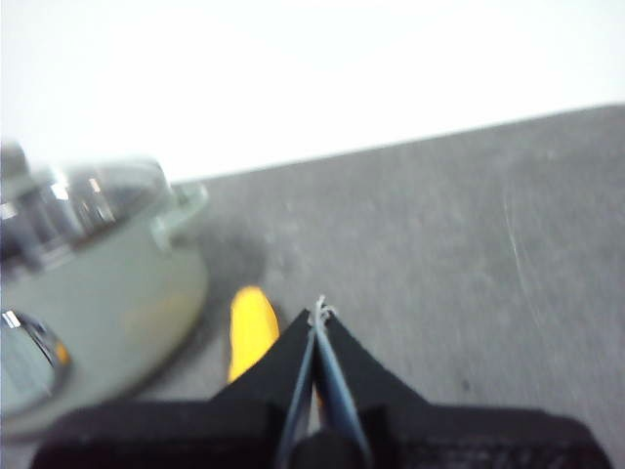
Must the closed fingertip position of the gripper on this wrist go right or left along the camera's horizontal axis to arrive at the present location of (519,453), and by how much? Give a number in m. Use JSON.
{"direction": "right", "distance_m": 0.024}

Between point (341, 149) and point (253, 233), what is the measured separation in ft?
0.896

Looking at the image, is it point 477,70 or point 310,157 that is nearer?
point 477,70

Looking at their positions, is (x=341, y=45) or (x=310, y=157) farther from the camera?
(x=310, y=157)

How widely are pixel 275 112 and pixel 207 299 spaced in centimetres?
39.2

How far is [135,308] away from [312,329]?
261 mm

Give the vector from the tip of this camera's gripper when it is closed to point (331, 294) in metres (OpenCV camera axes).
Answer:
(0.011, 0.033, 0.289)

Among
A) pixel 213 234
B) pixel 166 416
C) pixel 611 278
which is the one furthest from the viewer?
pixel 213 234

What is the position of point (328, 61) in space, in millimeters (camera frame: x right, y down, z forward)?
(13, -270, 693)

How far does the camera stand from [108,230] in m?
0.309

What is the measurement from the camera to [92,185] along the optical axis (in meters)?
0.445

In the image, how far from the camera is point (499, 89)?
2.307 feet

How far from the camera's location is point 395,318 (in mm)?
375

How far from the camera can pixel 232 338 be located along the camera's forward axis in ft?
1.173

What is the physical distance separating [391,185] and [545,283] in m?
0.284

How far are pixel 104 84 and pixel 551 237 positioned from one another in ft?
2.283

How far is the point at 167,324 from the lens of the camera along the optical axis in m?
0.359

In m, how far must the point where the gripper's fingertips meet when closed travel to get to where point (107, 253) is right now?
0.229

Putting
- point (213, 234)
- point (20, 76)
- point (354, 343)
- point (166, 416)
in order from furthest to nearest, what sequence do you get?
1. point (20, 76)
2. point (213, 234)
3. point (354, 343)
4. point (166, 416)

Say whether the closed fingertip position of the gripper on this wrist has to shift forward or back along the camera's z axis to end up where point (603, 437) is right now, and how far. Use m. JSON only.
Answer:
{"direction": "forward", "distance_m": 0.118}

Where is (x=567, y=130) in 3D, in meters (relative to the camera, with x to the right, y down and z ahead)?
(0.370, -0.154, 0.662)

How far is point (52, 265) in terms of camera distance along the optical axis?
284 mm

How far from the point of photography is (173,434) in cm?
5.2

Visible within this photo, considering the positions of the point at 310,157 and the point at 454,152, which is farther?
the point at 310,157

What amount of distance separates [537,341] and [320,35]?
0.542 m

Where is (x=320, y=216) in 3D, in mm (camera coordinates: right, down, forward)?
(1, -22, 576)

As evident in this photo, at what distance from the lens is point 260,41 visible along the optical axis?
2.240 ft
